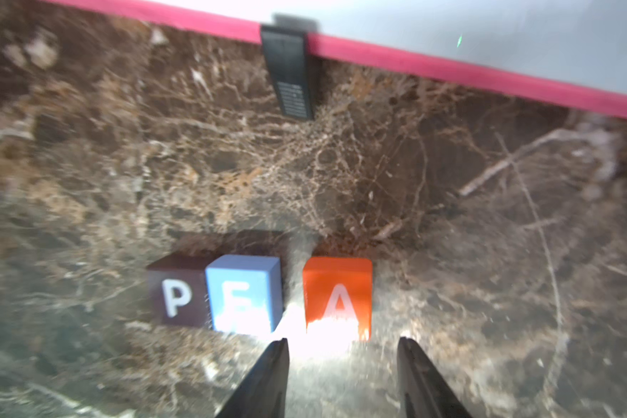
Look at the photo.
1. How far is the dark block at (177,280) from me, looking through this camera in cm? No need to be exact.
about 11 centimeters
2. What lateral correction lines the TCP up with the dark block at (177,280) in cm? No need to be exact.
left by 8 centimeters
